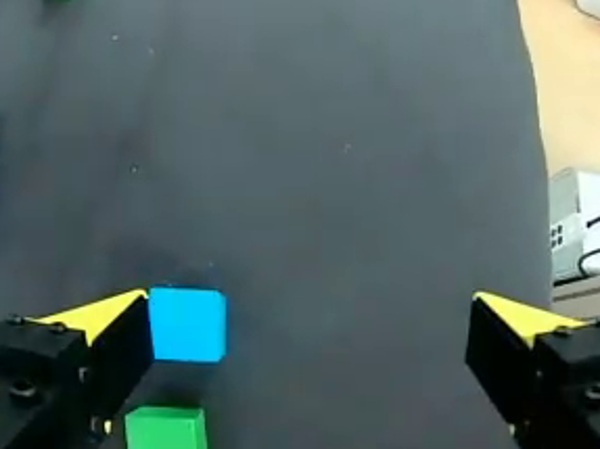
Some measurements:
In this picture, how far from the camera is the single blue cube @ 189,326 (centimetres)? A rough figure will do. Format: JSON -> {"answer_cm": 17}
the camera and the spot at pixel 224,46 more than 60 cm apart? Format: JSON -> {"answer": false}
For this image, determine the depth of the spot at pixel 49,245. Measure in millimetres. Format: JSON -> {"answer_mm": 203}
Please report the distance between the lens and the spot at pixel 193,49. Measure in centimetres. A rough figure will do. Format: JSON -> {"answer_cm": 24}
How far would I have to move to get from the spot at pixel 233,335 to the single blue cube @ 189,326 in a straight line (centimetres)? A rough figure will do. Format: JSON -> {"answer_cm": 3}
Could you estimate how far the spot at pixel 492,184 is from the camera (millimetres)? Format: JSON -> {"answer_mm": 236}
